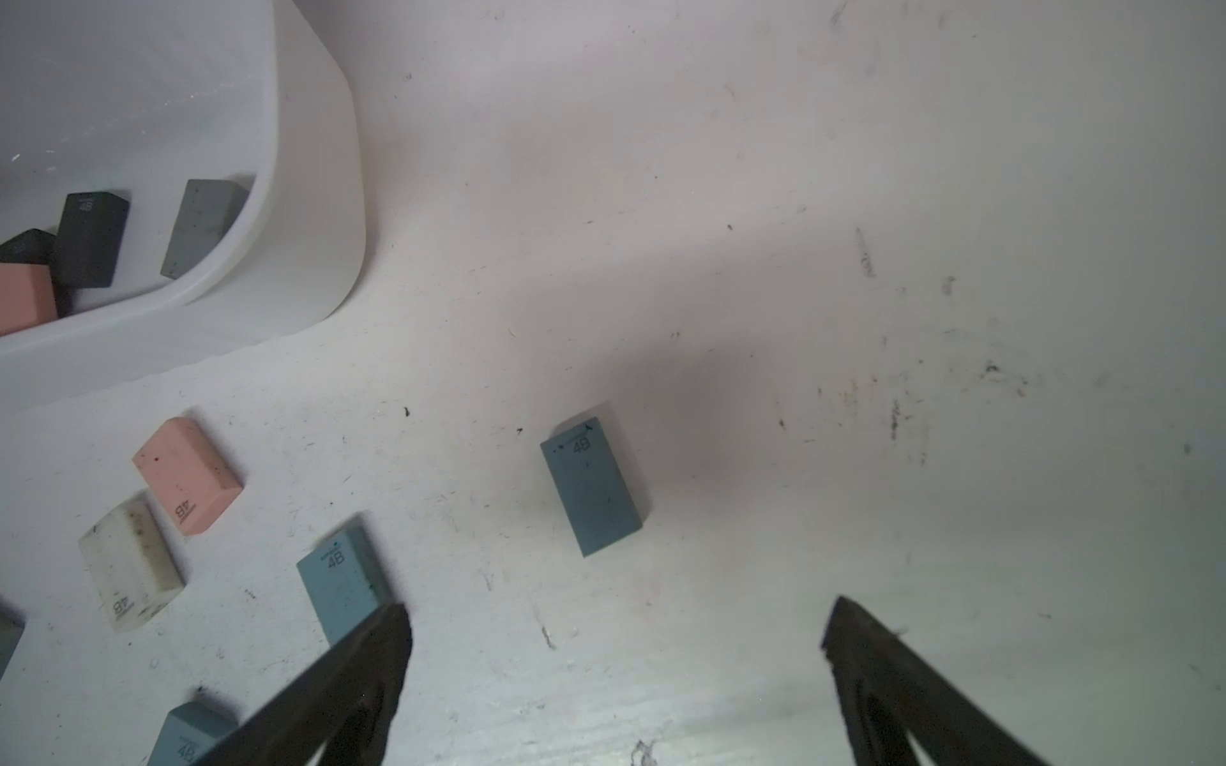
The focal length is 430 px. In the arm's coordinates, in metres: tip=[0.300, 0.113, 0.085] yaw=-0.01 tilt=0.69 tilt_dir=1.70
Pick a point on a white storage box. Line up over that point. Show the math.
White storage box: pixel (155, 94)
Where the gripper would land: (640, 562)
Gap right in the image ≈ -0.250 m
Gap up in the image ≈ 0.211 m
Image right, in the arm's axes = (cos(yaw), sin(yaw)) = (cos(-0.01), sin(-0.01)) = (1.000, -0.010)
Image up, in the arm's axes = (-sin(yaw), cos(yaw)) = (0.010, 1.000)
Move = gap right * image right + gap up * image up = -0.250 * (1.000, -0.010) + 0.211 * (0.010, 1.000) = (-0.248, 0.213) m
Goal = tip + move = (0.300, 0.113) + (-0.248, 0.213) = (0.052, 0.326) m
Distance to move = sqrt((-0.248)^2 + 0.213^2) = 0.327 m
Lined up before the move (within 0.02 m)? 0.327 >= 0.02, so no
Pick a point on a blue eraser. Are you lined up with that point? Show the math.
Blue eraser: pixel (342, 576)
Where the gripper would land: (640, 562)
Gap right in the image ≈ -0.118 m
Gap up in the image ≈ -0.006 m
Image right, in the arm's axes = (cos(yaw), sin(yaw)) = (cos(-0.01), sin(-0.01)) = (1.000, -0.010)
Image up, in the arm's axes = (-sin(yaw), cos(yaw)) = (0.010, 1.000)
Move = gap right * image right + gap up * image up = -0.118 * (1.000, -0.010) + (-0.006) * (0.010, 1.000) = (-0.118, -0.005) m
Goal = tip + move = (0.300, 0.113) + (-0.118, -0.005) = (0.182, 0.108) m
Distance to move = sqrt((-0.118)^2 + (-0.005)^2) = 0.118 m
Lined up (within 0.02 m)? 0.118 >= 0.02, so no
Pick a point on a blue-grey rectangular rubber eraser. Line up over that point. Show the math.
Blue-grey rectangular rubber eraser: pixel (589, 482)
Where the gripper would land: (640, 562)
Gap right in the image ≈ -0.018 m
Gap up in the image ≈ 0.029 m
Image right, in the arm's axes = (cos(yaw), sin(yaw)) = (cos(-0.01), sin(-0.01)) = (1.000, -0.010)
Image up, in the arm's axes = (-sin(yaw), cos(yaw)) = (0.010, 1.000)
Move = gap right * image right + gap up * image up = -0.018 * (1.000, -0.010) + 0.029 * (0.010, 1.000) = (-0.018, 0.029) m
Goal = tip + move = (0.300, 0.113) + (-0.018, 0.029) = (0.282, 0.142) m
Distance to move = sqrt((-0.018)^2 + 0.029^2) = 0.034 m
Lined up before the move (within 0.02 m)? 0.034 >= 0.02, so no
